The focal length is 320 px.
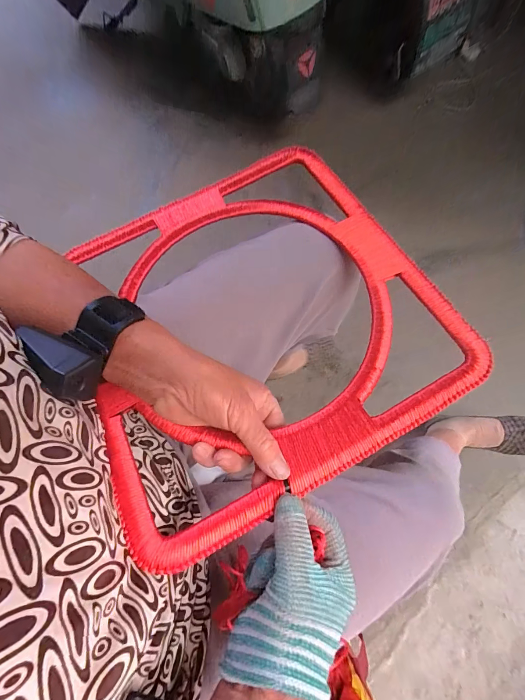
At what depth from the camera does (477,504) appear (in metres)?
0.768

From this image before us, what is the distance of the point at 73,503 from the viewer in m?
0.187

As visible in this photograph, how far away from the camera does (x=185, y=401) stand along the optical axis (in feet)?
0.782

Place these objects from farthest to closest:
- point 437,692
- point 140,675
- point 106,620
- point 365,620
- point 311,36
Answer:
point 311,36 > point 437,692 > point 365,620 > point 140,675 > point 106,620

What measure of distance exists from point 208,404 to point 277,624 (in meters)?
0.142

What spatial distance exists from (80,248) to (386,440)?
37.5cm

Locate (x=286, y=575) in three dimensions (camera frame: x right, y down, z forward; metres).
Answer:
(0.016, 0.146, 0.205)

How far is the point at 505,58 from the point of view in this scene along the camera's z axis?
3.817 ft

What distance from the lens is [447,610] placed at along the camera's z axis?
68.7 cm

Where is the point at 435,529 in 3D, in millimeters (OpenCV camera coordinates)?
(193, 200, 353)

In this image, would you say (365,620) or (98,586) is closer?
(98,586)

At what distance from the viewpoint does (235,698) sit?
0.641 ft

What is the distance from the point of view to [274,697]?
183 millimetres

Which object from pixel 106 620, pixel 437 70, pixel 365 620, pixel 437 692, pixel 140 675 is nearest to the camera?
pixel 106 620

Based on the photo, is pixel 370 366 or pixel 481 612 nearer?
pixel 370 366

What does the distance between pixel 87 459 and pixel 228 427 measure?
0.322ft

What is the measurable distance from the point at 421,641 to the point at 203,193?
94.0cm

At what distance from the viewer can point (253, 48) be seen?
98.0cm

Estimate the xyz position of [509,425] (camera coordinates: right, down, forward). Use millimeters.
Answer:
(530, 163, 678)

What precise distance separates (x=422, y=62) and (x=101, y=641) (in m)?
1.522

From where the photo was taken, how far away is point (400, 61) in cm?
103.2

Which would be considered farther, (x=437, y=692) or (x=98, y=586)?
(x=437, y=692)

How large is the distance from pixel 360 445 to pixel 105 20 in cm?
269.4
